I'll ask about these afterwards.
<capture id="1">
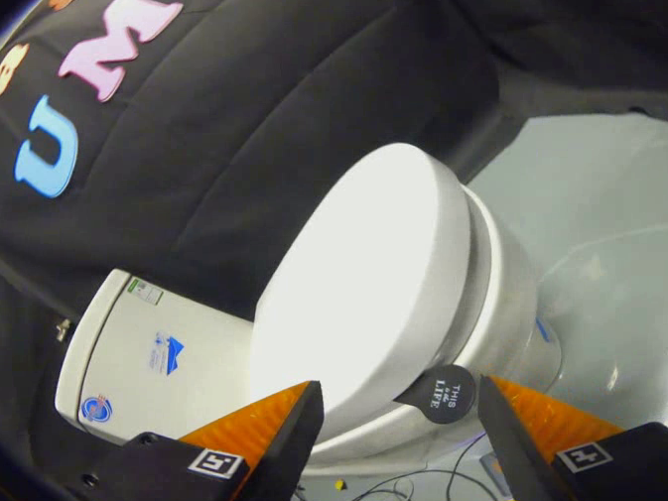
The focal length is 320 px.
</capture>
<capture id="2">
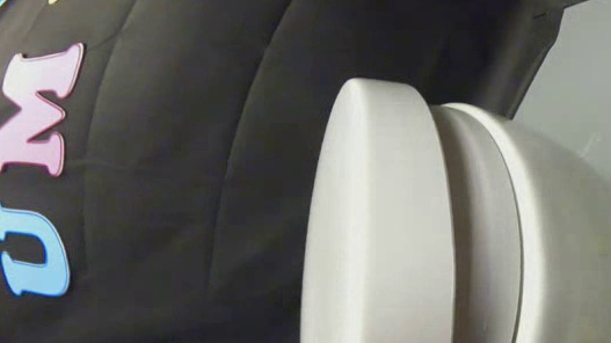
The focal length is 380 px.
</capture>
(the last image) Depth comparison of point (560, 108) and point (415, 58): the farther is point (415, 58).
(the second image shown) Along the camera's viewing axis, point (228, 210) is 85.1 cm out.
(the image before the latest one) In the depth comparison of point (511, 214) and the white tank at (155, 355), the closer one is the white tank at (155, 355).
